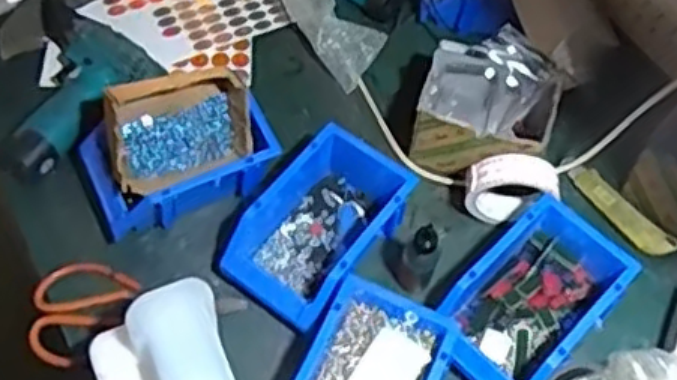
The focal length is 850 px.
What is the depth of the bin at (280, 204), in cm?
85.3
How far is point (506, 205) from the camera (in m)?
0.847
